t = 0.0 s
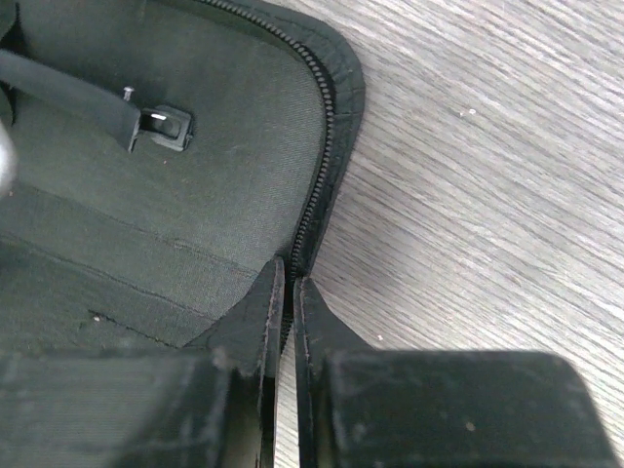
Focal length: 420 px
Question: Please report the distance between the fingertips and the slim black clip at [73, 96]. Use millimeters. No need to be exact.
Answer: 99 millimetres

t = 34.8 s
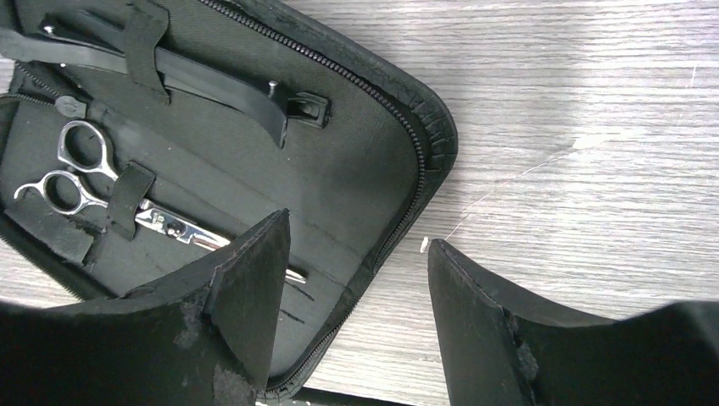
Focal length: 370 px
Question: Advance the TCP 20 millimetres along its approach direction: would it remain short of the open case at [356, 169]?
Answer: Yes

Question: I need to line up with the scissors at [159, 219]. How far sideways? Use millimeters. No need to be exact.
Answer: Left 102 millimetres

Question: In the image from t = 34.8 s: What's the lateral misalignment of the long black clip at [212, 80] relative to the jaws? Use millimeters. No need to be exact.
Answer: Left 56 millimetres

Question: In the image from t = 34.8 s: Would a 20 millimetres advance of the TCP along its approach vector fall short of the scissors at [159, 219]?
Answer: Yes

